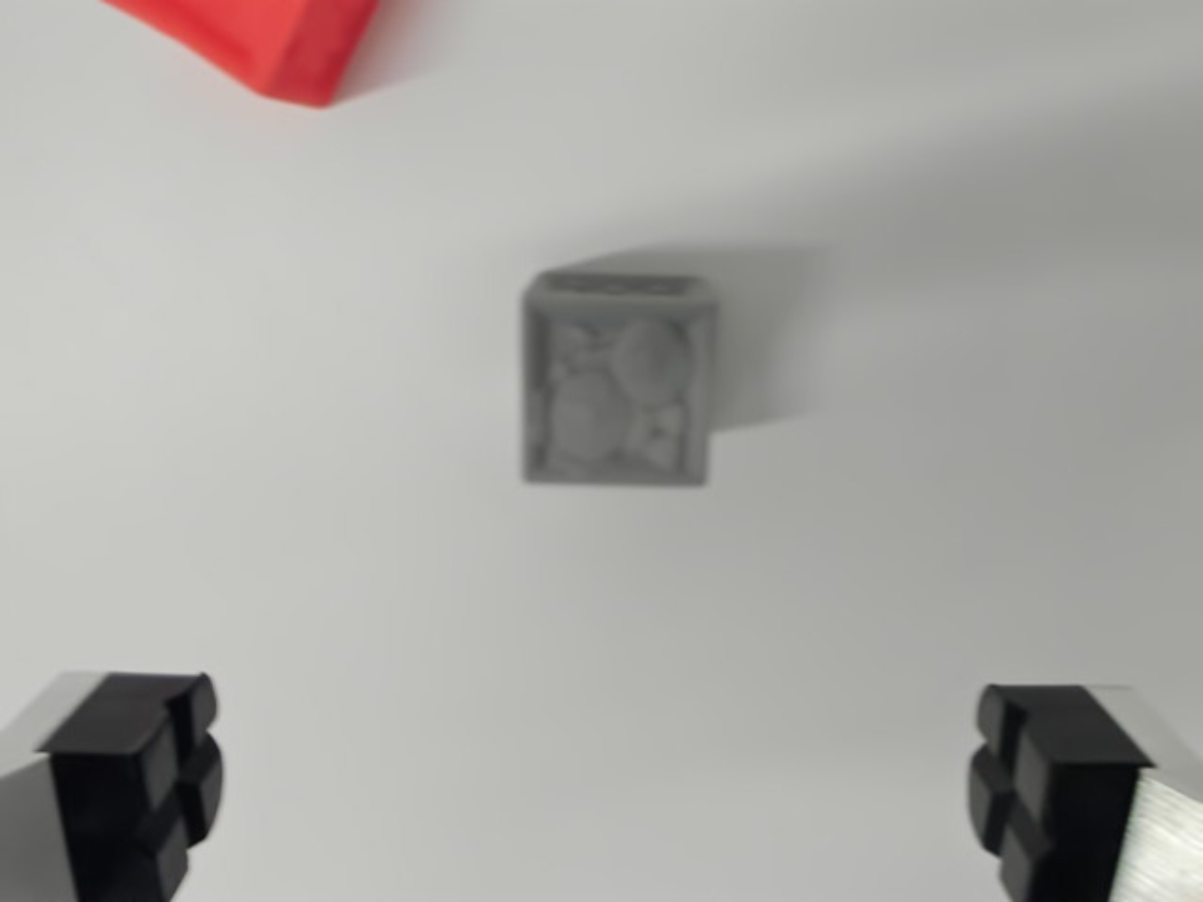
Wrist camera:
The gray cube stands 0.05 m high.
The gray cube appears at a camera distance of 0.26 m.
